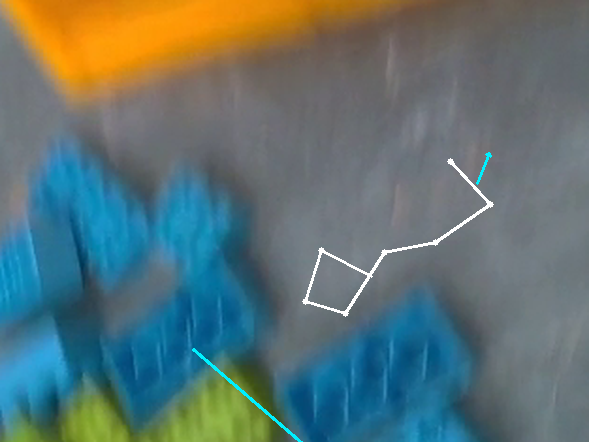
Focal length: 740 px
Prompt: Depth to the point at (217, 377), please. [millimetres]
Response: 281

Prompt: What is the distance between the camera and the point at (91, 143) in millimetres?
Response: 345

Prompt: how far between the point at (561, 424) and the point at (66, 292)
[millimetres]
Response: 197

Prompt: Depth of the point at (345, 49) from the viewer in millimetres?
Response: 294

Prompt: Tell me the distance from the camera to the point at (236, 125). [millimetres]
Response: 312

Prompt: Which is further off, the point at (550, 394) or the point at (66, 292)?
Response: point at (66, 292)

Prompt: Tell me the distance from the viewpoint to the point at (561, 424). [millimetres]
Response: 246

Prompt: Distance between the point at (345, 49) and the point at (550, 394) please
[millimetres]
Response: 149

